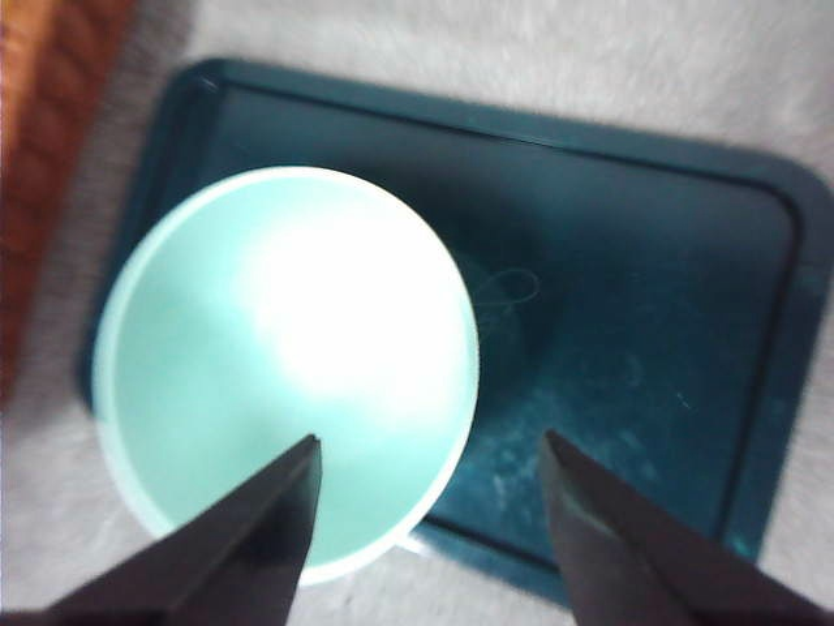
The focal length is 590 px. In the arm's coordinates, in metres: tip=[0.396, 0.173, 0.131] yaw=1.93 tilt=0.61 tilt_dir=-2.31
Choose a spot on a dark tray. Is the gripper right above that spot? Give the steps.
Dark tray: pixel (626, 367)
Going straight down, the gripper lands at: (470, 444)
Error right in the picture ≈ 0.042 m
Error up in the picture ≈ 0.024 m
Picture right, in the arm's axes = (cos(yaw), sin(yaw)) = (cos(1.93), sin(1.93)) = (-0.352, 0.936)
Picture up, in the arm's axes = (-sin(yaw), cos(yaw)) = (-0.936, -0.352)
Move = error right × picture right + error up × picture up = 0.042 × (-0.352, 0.936) + 0.024 × (-0.936, -0.352) = (-0.037, 0.031) m
Goal = tip + move = (0.396, 0.173) + (-0.037, 0.031) = (0.359, 0.204) m
Distance to move = √((-0.037)² + 0.031²) = 0.048 m
Lined up (within 0.02 m)? 0.048 ≥ 0.02, so no
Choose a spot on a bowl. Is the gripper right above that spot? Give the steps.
Bowl: pixel (288, 367)
Going straight down, the gripper lands at: (470, 444)
Error right in the picture ≈ -0.081 m
Error up in the picture ≈ 0.025 m
Picture right, in the arm's axes = (cos(yaw), sin(yaw)) = (cos(1.93), sin(1.93)) = (-0.352, 0.936)
Picture up, in the arm's axes = (-sin(yaw), cos(yaw)) = (-0.936, -0.352)
Move = error right × picture right + error up × picture up = -0.081 × (-0.352, 0.936) + 0.025 × (-0.936, -0.352) = (0.005, -0.085) m
Goal = tip + move = (0.396, 0.173) + (0.005, -0.085) = (0.401, 0.088) m
Distance to move = √(0.005² + (-0.085)²) = 0.085 m
Lined up (within 0.02 m)? 0.085 ≥ 0.02, so no
